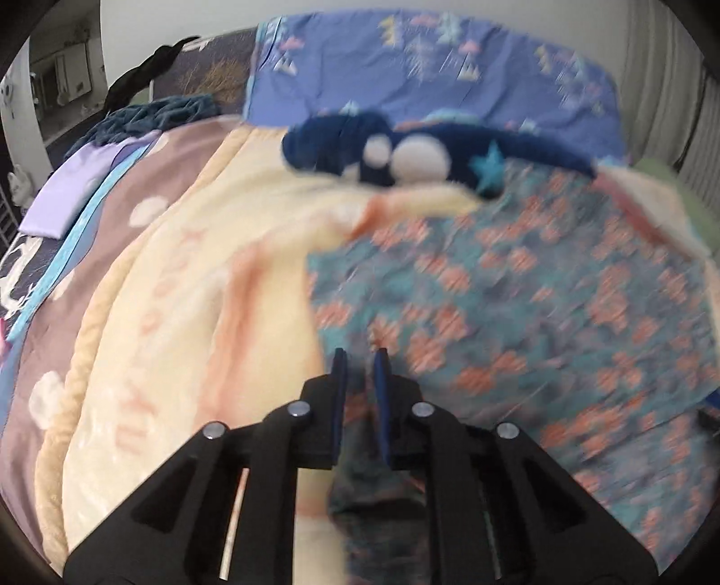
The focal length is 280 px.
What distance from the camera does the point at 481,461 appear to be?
0.062 metres

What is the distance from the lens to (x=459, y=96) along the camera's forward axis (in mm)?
696

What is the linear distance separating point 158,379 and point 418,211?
0.234 meters

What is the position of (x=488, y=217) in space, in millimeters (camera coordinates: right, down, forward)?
(110, -58, 214)

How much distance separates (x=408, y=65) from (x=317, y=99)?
1.039ft

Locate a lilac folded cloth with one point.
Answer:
[67, 198]

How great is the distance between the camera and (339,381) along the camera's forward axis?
9.6 cm

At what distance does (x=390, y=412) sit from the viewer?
80 mm

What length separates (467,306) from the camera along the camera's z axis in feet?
0.527

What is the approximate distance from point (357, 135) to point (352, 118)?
2.6 cm

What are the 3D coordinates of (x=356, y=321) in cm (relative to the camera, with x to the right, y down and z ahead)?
(-0.2, 1.9, 14.7)

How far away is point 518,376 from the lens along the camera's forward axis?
0.127 meters

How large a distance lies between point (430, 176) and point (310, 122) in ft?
0.480

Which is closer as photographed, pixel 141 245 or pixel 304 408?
pixel 304 408

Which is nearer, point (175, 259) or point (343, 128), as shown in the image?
point (175, 259)

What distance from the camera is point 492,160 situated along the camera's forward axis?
24.1 centimetres

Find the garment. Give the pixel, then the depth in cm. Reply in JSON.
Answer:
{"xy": [517, 306], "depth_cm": 16.0}

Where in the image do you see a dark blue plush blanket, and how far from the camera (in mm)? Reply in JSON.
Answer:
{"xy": [405, 149], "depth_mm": 253}

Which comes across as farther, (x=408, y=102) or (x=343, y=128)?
(x=408, y=102)

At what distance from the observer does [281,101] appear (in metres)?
0.672
